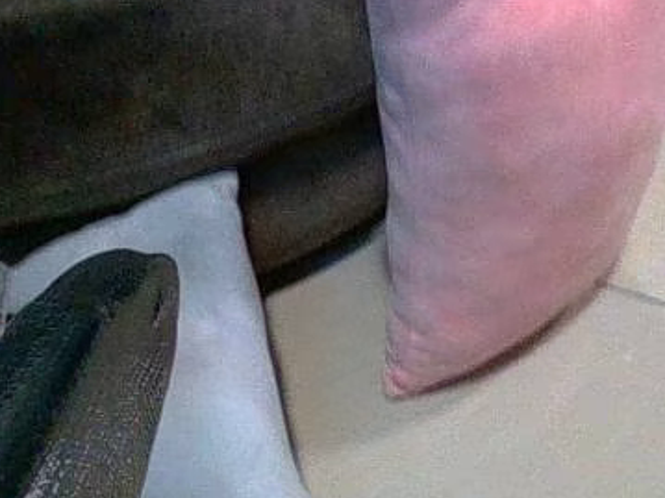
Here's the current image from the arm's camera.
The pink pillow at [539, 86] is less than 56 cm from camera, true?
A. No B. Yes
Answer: B
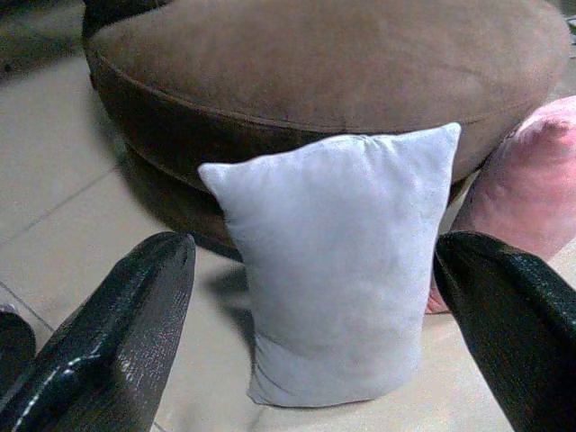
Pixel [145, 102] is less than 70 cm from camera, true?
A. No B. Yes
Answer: B
